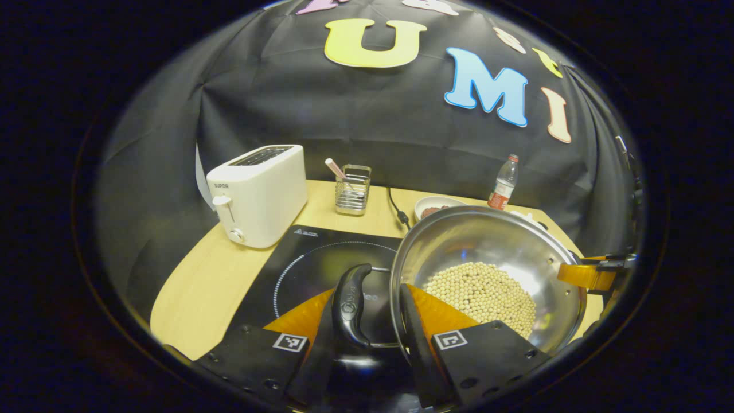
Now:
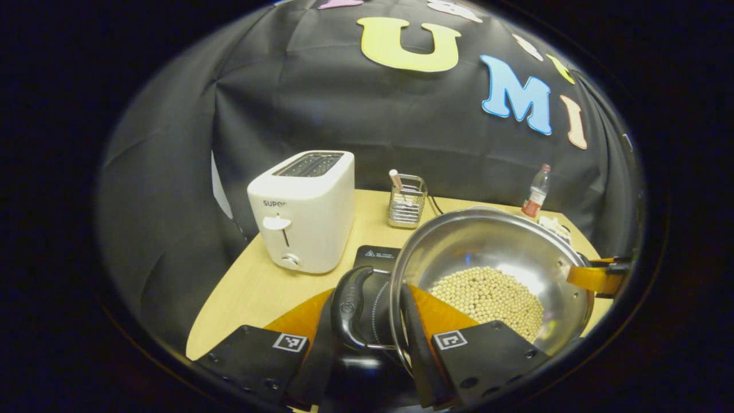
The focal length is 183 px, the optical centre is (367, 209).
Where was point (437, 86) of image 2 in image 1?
[396, 81]
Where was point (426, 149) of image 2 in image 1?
[384, 142]
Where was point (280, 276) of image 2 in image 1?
[232, 250]
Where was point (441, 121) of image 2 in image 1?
[398, 115]
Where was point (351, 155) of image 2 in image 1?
[299, 147]
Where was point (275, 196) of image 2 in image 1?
[222, 180]
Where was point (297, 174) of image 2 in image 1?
[247, 163]
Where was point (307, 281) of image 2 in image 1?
[251, 255]
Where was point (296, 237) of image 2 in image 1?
[239, 214]
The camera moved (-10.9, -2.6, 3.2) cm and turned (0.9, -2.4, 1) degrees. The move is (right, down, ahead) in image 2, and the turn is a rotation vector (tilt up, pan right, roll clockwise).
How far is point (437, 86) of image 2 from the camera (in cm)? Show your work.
Match in image 1: (396, 81)
Lens distortion: too large to triangulate
Depth ≈ 39.5 cm
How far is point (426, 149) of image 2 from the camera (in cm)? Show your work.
Match in image 1: (384, 142)
Lens distortion: too large to triangulate
Depth ≈ 50.8 cm
